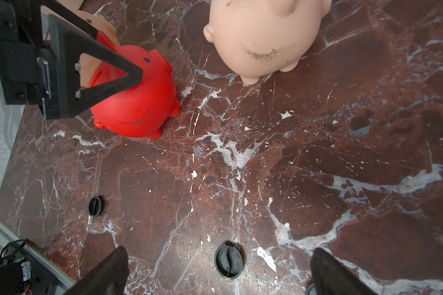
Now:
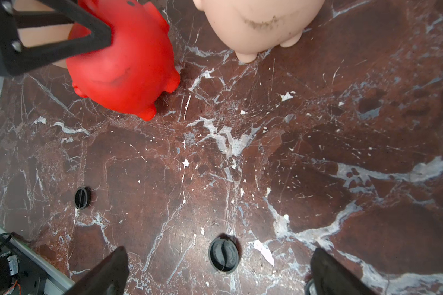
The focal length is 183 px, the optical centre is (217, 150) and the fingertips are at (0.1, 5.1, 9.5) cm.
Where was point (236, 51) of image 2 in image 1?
[241, 75]
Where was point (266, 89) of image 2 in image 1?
[268, 108]
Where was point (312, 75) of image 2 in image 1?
[308, 97]
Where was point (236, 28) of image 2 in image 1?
[240, 58]
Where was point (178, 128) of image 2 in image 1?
[187, 142]
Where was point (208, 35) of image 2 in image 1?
[216, 60]
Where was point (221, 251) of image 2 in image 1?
[226, 258]
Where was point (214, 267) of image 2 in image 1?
[219, 273]
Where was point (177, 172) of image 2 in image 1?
[186, 183]
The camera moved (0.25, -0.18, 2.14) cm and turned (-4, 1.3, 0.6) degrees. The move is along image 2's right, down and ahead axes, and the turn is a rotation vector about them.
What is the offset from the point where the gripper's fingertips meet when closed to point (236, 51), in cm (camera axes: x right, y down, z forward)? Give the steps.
Same point in image 1: (241, 75)
Lens distortion: small
Corrected for the turn = (241, 75) rotated by (4, -1.3, -0.6) degrees = (237, 60)
Shift in y = 60 − 51 = 9 px, too small to triangulate
Depth by eye ≈ 20.2 cm
Right of the camera ≈ 2.1 cm
Down from the camera ≈ -10.2 cm
From the fingertips = (right, down, depth) − fingertips = (2.1, -10.2, 20.2) − (0.1, 5.1, 9.5) = (2.0, -15.3, 10.7) cm
Would closing now pinch that exact spot? no
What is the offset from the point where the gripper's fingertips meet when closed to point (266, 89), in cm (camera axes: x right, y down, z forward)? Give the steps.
Same point in image 1: (268, 108)
Lens distortion: small
Corrected for the turn = (268, 108) rotated by (4, -1.3, -0.6) degrees = (264, 94)
Shift in y = 94 − 89 = 5 px, too small to triangulate
Depth by eye ≈ 21.1 cm
Right of the camera ≈ 5.7 cm
Down from the camera ≈ -6.5 cm
From the fingertips = (right, down, depth) − fingertips = (5.7, -6.5, 21.1) − (0.1, 5.1, 9.5) = (5.6, -11.6, 11.6) cm
Would closing now pinch that exact spot? no
